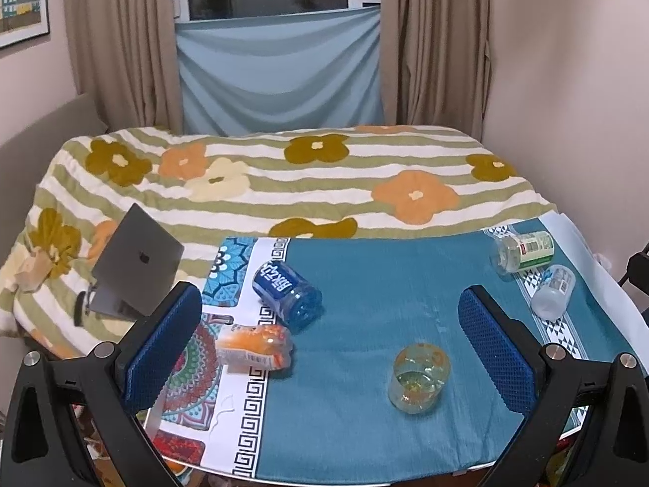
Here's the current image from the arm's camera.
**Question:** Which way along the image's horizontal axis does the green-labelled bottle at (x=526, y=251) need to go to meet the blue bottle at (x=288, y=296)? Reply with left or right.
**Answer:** Left.

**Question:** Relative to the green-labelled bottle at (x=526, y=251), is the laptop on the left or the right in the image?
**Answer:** Left.

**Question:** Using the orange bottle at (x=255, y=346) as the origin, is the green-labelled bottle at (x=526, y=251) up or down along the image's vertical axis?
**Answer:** Up.

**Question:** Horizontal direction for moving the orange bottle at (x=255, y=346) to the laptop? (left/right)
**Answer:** Left.

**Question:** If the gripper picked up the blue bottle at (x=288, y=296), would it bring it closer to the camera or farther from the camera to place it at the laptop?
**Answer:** Farther.

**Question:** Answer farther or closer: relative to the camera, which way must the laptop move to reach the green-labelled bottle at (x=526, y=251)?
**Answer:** Closer.

